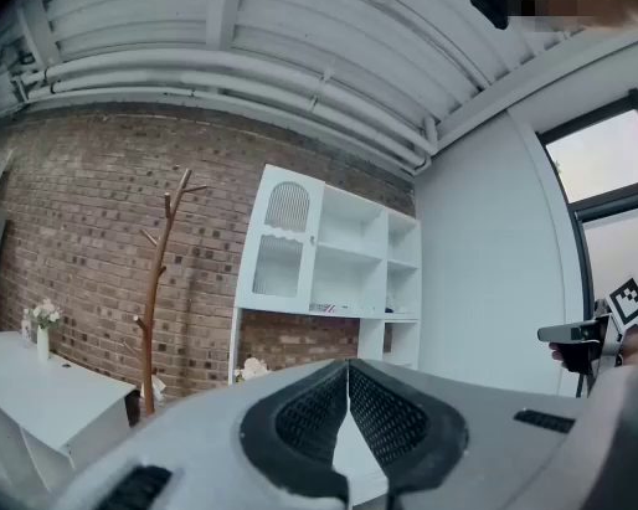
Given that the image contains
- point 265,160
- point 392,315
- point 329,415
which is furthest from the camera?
point 265,160

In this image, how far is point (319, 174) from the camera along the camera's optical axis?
4.412 ft

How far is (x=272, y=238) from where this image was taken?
2.612 ft

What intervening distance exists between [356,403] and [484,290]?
4.221 ft

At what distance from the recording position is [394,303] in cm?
106.6

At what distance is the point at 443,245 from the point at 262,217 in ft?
4.255

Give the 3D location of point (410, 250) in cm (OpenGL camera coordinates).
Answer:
(61.3, 4.0, -116.9)

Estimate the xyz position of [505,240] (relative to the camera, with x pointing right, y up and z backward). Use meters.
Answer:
(1.129, 0.114, -0.815)

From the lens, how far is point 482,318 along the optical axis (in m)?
0.852

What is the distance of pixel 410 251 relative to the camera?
3.829ft

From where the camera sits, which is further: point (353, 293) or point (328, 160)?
point (328, 160)

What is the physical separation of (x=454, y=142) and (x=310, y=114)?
127.5cm

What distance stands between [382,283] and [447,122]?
62.07 inches

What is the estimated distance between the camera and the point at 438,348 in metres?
1.073

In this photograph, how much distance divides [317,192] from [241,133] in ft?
2.810

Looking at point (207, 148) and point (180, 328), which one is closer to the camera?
point (180, 328)

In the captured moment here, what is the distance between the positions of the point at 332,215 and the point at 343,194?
22.9 centimetres

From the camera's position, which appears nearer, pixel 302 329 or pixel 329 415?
pixel 329 415

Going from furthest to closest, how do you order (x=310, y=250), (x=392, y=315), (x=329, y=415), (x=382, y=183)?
(x=382, y=183)
(x=392, y=315)
(x=310, y=250)
(x=329, y=415)

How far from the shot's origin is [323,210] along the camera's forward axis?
117.6 centimetres

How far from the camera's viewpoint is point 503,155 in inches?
34.17

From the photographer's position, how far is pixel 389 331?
3.884ft

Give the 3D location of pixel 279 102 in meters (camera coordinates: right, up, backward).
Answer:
(-0.308, 1.094, -1.155)
